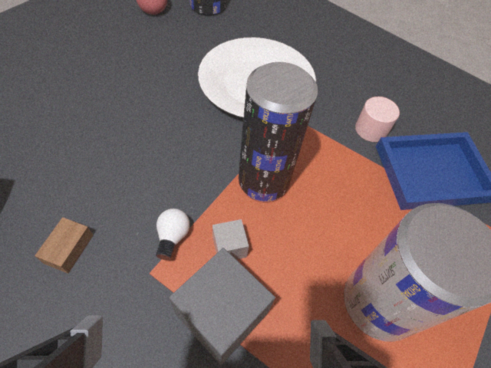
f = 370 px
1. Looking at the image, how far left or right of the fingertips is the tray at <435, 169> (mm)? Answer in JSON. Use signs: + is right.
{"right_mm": 228}
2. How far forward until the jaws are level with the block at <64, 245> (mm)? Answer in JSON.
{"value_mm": 179}
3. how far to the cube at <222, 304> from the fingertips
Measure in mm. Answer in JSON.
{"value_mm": 122}
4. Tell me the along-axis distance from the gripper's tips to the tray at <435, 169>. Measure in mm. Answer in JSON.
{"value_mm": 252}
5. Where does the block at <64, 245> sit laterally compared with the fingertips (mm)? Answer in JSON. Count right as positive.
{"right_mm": -135}
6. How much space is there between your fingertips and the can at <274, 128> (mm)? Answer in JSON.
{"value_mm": 169}
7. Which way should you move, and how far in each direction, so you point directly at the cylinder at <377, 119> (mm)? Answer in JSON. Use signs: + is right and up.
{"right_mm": 163, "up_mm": 131}
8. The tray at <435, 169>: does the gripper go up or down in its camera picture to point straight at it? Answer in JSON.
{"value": "up"}
